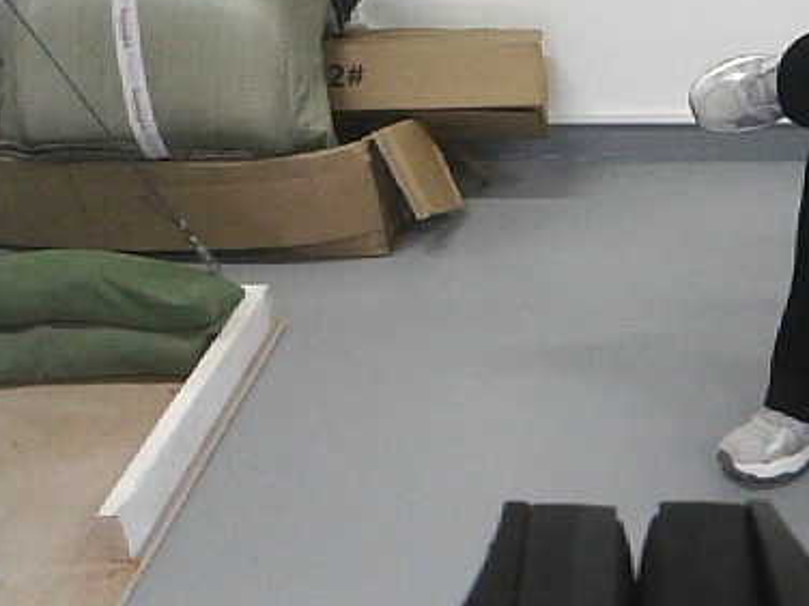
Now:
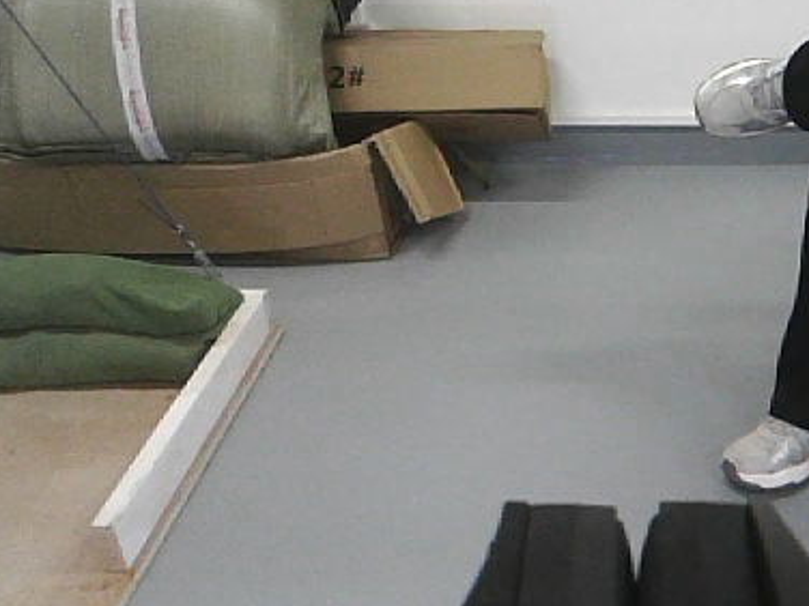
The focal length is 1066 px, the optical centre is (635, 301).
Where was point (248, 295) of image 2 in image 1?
[249, 291]
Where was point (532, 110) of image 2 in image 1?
[530, 108]
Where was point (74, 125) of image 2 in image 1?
[77, 123]
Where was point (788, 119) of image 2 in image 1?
[782, 114]
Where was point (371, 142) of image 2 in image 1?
[370, 140]
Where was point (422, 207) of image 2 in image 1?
[421, 204]
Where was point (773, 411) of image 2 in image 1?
[768, 402]
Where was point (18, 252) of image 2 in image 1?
[21, 250]
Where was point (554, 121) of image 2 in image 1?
[551, 119]
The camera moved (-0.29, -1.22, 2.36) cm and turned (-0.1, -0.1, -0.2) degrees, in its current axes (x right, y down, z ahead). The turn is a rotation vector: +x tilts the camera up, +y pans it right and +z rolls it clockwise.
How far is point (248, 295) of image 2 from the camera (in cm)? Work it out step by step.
In image 1: (249, 291)
Lens distortion: small
Corrected for the turn = (249, 291) rotated by (0.1, 0.1, 0.2) degrees = (251, 288)
Shift in y = 288 − 295 = -7 px, too small to triangulate
Depth by eye ≈ 190.8 cm
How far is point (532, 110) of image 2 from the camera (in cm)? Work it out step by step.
In image 1: (530, 108)
Lens distortion: small
Corrected for the turn = (530, 108) rotated by (0.1, 0.1, 0.2) degrees = (533, 106)
Shift in y = 106 − 110 = -4 px, too small to triangulate
Depth by eye ≈ 235.0 cm
